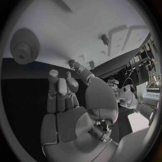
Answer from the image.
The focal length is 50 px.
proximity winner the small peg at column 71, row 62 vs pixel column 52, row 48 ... pixel column 52, row 48
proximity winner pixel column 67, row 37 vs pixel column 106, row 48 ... pixel column 67, row 37
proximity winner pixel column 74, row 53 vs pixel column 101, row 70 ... pixel column 74, row 53
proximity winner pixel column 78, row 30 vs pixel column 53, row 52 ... pixel column 78, row 30
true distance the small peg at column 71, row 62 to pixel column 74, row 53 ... 0.03 m
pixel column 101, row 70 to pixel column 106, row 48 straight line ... 0.29 m
